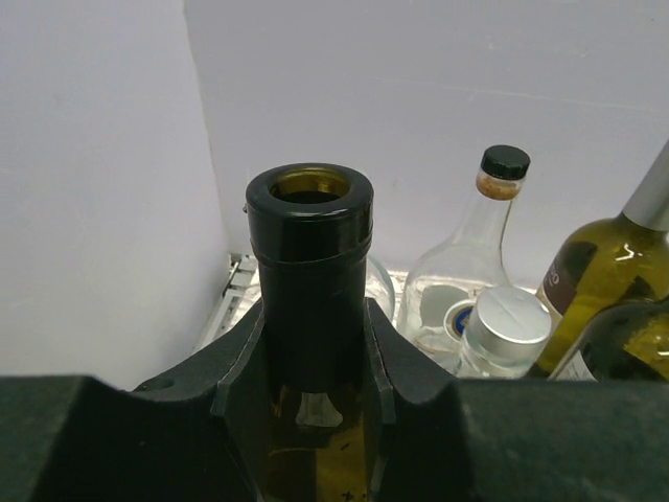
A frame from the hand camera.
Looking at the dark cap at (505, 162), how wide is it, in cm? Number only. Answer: 2.7
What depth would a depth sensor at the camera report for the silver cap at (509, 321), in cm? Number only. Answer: 17.7
